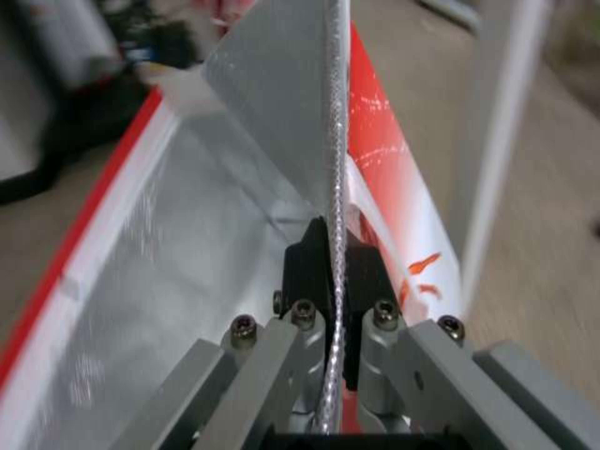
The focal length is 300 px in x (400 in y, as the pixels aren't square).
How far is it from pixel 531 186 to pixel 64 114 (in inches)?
45.04

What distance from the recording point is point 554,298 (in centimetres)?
43.5

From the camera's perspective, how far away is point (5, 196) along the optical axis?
777mm

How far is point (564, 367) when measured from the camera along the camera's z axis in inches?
14.91

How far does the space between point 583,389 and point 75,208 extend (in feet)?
3.257

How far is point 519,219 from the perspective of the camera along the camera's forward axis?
528 mm

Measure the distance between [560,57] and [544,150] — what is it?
1.288 ft

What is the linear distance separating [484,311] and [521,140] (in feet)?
1.269

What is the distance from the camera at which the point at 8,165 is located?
2.469 ft

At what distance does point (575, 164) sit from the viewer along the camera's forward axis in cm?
59.0

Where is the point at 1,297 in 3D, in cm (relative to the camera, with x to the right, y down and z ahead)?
(-59.1, 10.5, 59.2)

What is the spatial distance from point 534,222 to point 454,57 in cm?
60.3

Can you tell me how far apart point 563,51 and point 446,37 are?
0.336m

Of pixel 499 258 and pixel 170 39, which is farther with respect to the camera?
pixel 170 39

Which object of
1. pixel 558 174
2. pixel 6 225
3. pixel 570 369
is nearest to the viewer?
pixel 570 369

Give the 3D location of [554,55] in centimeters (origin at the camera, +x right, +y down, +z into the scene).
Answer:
(72.3, -36.7, 85.7)

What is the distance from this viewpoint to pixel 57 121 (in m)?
0.859

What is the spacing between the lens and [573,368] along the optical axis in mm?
378

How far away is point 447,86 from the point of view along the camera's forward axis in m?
0.860

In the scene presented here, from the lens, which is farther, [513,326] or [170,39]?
[170,39]

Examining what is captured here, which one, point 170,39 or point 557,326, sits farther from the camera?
point 170,39

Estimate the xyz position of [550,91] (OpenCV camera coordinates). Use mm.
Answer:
(627, -253, 751)

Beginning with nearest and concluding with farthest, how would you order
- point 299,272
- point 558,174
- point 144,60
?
1. point 299,272
2. point 558,174
3. point 144,60
